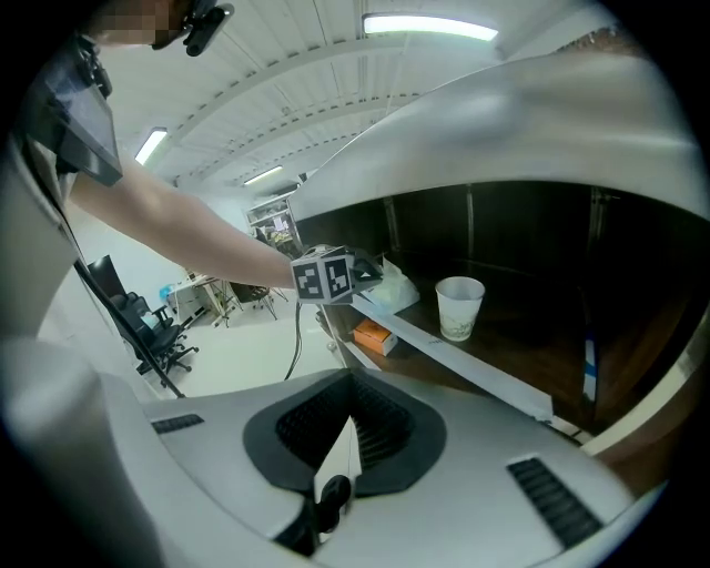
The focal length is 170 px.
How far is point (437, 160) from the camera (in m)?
0.11
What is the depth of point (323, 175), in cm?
25.2
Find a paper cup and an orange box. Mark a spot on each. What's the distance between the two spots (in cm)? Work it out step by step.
Paper cup: at (459, 294), depth ≈ 24.3 cm
Orange box: at (368, 334), depth ≈ 60.1 cm
Gap across the image ≈ 21.1 cm
Depth gap = 60.1 - 24.3 = 35.8 cm
Total distance = sqrt(gap across the image^2 + depth gap^2) = sqrt(21.1^2 + 35.8^2) = 41.6 cm
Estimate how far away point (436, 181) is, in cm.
11.7
